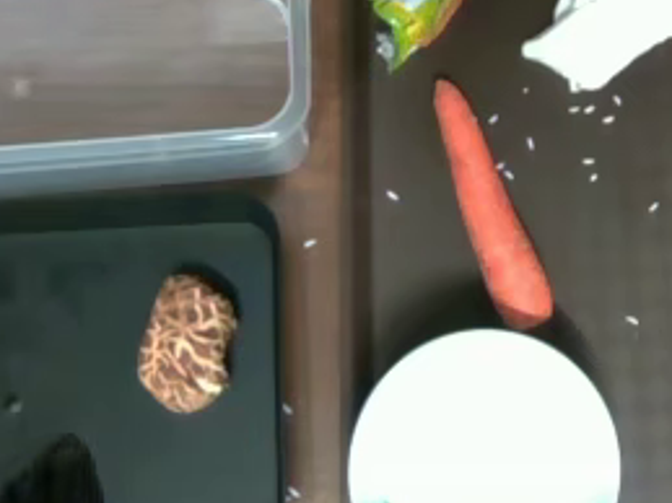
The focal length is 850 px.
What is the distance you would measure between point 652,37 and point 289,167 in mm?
207

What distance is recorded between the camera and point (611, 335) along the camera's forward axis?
1.382 feet

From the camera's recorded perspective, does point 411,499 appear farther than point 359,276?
No

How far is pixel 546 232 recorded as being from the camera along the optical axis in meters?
0.433

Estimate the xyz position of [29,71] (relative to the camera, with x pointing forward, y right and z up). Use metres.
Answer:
(0.474, -0.158, 0.096)

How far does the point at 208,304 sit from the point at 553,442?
0.577 feet

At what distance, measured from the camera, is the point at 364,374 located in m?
0.431

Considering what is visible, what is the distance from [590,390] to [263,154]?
0.183 meters

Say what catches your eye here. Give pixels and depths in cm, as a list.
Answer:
- white bowl [481,434]: 40.3 cm
- small orange carrot [494,200]: 41.7 cm

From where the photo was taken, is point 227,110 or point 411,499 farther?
point 227,110

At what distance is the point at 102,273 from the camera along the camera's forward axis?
452 mm

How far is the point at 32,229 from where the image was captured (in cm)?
45.8

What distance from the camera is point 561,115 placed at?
441 mm

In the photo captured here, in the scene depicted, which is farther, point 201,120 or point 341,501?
point 201,120

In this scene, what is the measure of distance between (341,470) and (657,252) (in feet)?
0.638

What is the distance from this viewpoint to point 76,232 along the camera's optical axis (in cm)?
45.6

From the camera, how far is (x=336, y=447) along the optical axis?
0.427 metres

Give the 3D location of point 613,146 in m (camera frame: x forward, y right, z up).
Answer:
(0.436, 0.150, 0.056)
